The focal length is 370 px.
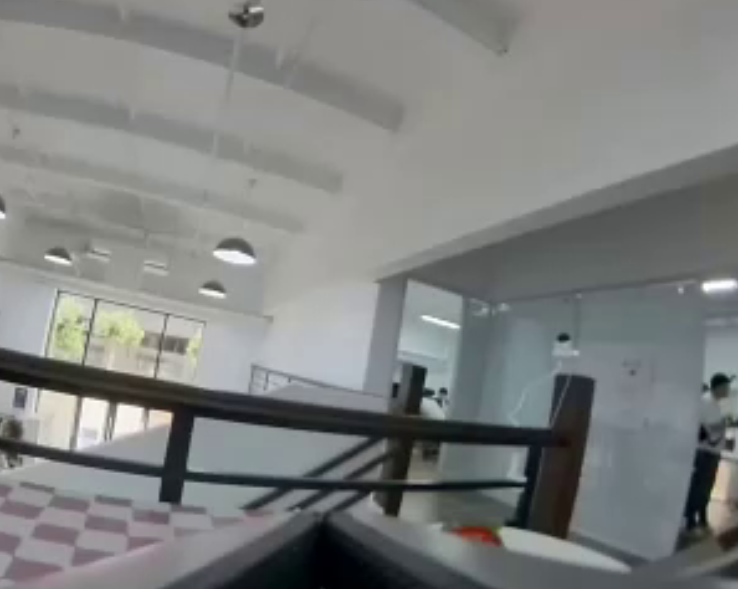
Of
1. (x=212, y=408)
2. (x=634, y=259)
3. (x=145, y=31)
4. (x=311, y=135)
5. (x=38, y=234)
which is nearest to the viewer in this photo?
(x=212, y=408)

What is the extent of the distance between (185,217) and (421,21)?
13.053 feet

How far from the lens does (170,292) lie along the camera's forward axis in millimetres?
4986

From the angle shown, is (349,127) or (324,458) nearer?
(324,458)

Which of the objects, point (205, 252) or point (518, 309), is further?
point (205, 252)

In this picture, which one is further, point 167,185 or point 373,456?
point 167,185

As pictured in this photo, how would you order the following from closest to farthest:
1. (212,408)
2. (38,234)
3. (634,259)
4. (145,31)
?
(212,408), (145,31), (634,259), (38,234)

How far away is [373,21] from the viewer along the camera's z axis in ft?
8.170

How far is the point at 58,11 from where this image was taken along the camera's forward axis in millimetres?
2092

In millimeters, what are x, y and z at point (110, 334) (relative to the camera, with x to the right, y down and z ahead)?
(-3578, 511, 4467)

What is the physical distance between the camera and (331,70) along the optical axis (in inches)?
119.72

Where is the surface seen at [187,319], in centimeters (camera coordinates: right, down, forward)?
(-257.6, 33.1, 495.6)

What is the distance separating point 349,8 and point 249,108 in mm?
1427

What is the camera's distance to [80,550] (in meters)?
0.432

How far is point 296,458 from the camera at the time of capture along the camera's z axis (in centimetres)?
237.9

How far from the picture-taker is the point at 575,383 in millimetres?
1660

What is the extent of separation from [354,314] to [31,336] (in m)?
4.546

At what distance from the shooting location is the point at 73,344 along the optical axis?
4235 mm

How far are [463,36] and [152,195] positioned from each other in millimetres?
3897

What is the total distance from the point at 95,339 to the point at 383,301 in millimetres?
3992

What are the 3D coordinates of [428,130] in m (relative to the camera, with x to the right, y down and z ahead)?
(0.525, -1.392, 3.125)

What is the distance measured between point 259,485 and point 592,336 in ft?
12.046

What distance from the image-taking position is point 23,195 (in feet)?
12.971
